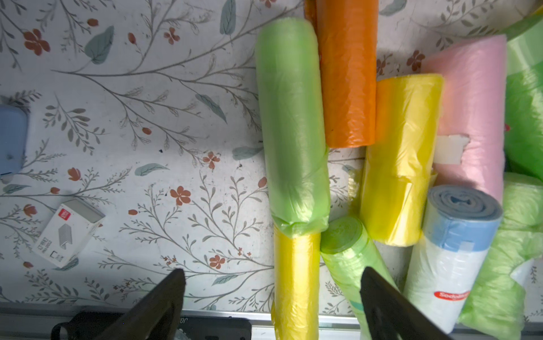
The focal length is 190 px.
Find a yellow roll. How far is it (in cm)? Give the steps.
Location: (396, 177)
Opposite edges: (387, 244), (410, 75)
Apparent size = sqrt((410 - 387)**2 + (244 - 75)**2) = 171 px
Physical size ~ 12.6 cm
Distance from the camera = focal length * physical size / apparent size = 190 * 12.6 / 171 = 14.0 cm
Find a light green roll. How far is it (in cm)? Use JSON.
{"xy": [285, 50], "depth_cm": 12.5}
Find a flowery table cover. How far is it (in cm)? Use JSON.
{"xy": [129, 77], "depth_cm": 16.4}
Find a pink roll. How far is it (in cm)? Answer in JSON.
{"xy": [472, 64], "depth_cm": 13.5}
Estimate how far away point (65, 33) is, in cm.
15.5
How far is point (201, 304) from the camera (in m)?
0.21
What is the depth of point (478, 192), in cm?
15.0
